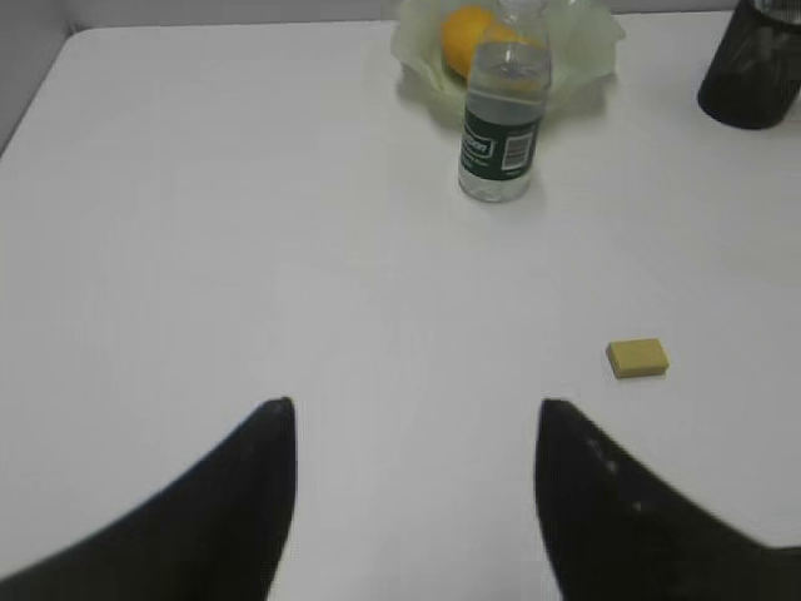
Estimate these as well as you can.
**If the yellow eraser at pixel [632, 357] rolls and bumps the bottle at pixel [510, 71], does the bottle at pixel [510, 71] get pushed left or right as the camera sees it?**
Left.

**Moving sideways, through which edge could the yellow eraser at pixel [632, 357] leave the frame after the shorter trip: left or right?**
Right.

